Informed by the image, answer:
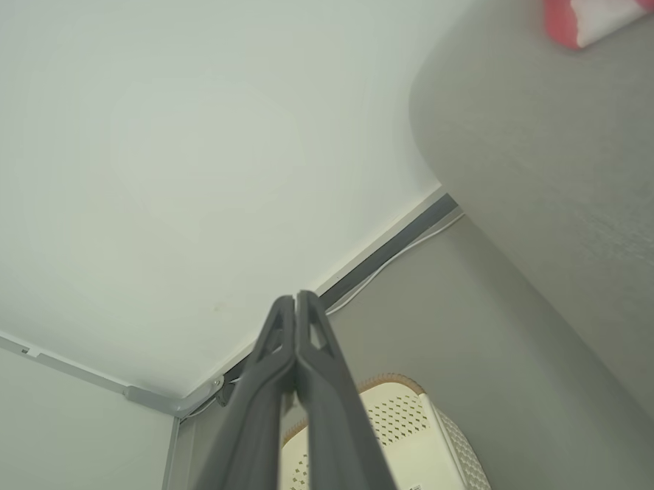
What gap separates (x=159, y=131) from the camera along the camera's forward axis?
62.1 centimetres

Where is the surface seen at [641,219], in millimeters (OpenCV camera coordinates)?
(160, -12, 197)

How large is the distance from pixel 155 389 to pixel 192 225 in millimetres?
575

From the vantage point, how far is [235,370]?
976 millimetres

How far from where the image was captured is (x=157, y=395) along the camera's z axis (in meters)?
0.97

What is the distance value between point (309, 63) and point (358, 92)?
99mm

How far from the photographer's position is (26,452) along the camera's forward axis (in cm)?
66.6

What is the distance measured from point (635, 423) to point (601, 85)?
0.38 m

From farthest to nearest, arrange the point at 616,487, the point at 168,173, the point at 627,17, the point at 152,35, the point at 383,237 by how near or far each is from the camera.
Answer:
1. the point at 383,237
2. the point at 168,173
3. the point at 152,35
4. the point at 616,487
5. the point at 627,17

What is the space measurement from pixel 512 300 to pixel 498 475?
0.847 ft

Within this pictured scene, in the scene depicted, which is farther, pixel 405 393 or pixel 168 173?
pixel 168 173

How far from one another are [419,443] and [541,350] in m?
0.22

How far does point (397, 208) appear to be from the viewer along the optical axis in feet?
2.63

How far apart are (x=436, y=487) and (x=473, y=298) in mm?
304

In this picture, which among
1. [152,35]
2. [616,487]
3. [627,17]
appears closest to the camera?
[627,17]

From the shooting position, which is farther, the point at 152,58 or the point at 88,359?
the point at 88,359

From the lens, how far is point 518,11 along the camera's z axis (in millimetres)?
352

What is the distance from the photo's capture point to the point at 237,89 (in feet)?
2.00

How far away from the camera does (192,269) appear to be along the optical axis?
0.79 m

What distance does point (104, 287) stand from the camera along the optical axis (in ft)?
2.53

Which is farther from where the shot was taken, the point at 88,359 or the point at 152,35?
the point at 88,359

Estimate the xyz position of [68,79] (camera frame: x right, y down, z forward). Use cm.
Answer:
(-41.0, -26.4, 55.0)

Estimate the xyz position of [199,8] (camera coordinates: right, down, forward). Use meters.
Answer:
(-0.189, -0.349, 0.539)
